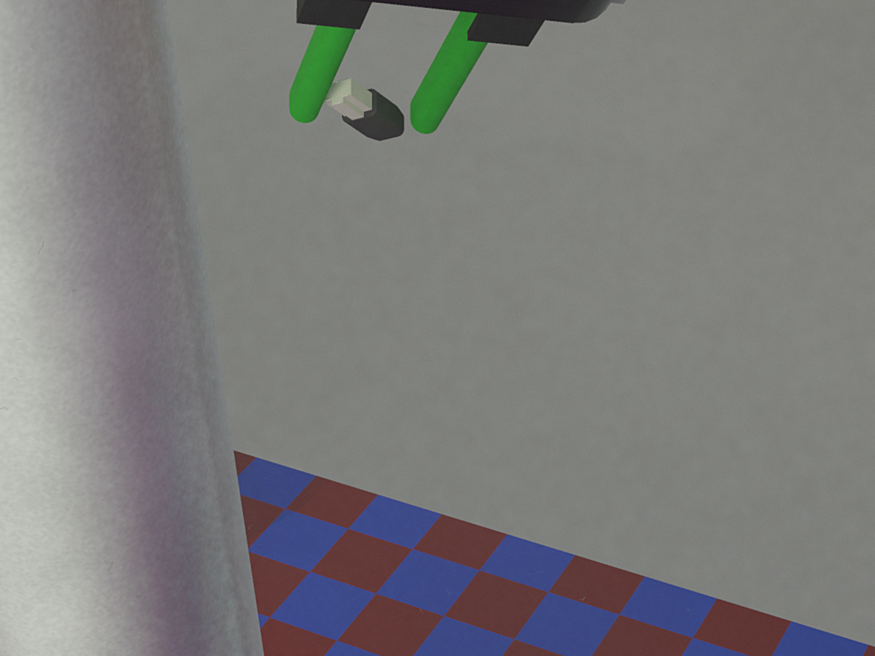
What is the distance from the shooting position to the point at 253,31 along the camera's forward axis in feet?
9.790

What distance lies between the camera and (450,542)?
2.758ft

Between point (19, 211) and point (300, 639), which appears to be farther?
point (300, 639)

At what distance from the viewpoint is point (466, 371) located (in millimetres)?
2202

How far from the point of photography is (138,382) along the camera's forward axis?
0.257m

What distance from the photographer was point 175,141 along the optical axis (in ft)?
0.821

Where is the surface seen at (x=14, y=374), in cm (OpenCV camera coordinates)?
(-5.3, 0.6, 24.7)

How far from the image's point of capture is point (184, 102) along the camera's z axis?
2.790 meters

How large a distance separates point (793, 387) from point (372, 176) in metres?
0.697

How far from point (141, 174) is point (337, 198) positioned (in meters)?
2.307

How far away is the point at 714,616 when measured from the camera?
0.796 meters

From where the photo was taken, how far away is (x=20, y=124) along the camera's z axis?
225mm

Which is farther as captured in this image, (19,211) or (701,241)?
(701,241)

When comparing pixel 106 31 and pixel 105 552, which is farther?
pixel 105 552

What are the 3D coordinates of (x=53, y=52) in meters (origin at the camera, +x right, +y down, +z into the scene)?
(-0.043, -0.031, 0.222)

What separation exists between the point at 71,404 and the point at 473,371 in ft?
6.402

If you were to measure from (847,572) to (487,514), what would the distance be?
0.359 meters
